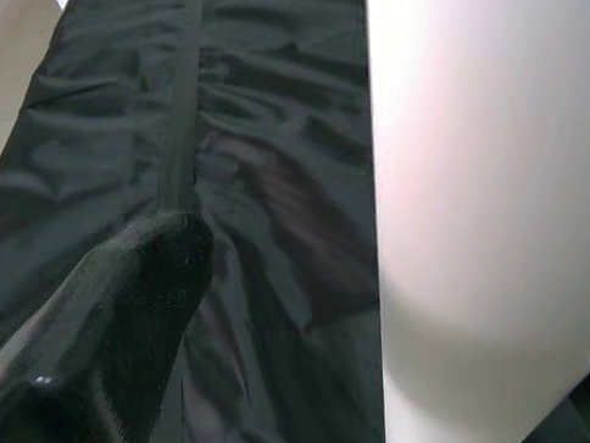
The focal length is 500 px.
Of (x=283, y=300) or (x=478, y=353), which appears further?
(x=283, y=300)

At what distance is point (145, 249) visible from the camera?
0.253ft

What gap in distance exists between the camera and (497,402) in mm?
74

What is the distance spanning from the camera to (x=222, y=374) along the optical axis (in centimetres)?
20.8

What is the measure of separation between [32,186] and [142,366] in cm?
29.5

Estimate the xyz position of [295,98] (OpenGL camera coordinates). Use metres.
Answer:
(0.001, 0.079, -0.314)

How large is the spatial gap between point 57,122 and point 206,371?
0.245m

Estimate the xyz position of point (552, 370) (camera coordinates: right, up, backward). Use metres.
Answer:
(0.037, -0.021, -0.070)

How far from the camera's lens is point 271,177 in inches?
10.83

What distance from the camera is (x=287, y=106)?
0.310 meters

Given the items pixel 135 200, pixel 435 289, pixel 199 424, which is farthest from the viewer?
pixel 135 200

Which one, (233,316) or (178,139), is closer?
(233,316)

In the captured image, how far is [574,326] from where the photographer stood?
0.066 meters

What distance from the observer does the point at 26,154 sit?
346 mm

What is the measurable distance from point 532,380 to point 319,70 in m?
0.284

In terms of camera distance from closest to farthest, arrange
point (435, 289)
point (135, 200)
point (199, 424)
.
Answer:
point (435, 289), point (199, 424), point (135, 200)

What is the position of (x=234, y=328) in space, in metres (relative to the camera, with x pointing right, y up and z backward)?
(-0.026, -0.047, -0.220)

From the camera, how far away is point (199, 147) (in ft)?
1.007

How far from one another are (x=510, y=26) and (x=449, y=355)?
4.6cm

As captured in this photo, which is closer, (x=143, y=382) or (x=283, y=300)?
(x=143, y=382)

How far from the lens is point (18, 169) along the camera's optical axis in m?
0.336

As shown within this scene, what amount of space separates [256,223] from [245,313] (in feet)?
0.167
